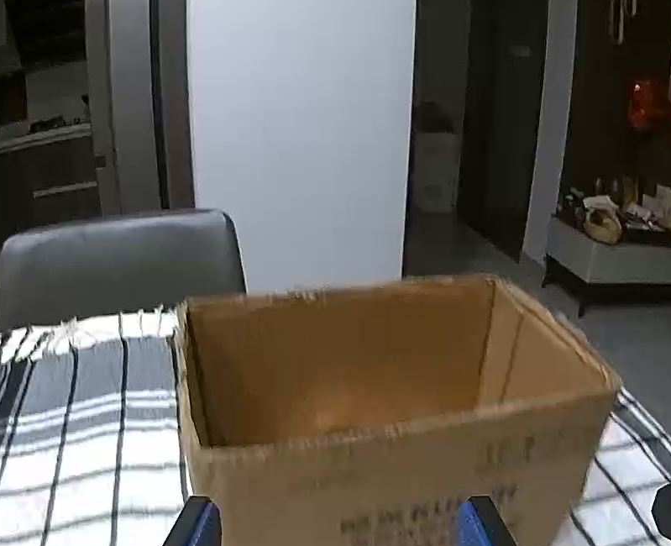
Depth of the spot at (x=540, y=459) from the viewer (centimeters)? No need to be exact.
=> 25 centimeters
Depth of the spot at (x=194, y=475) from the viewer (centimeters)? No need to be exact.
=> 20 centimeters
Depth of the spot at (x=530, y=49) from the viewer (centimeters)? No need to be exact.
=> 259 centimeters
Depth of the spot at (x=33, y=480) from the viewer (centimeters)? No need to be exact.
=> 36 centimeters
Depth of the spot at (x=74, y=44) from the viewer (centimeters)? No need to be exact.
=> 293 centimeters
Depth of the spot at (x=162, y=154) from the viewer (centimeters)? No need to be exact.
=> 132 centimeters
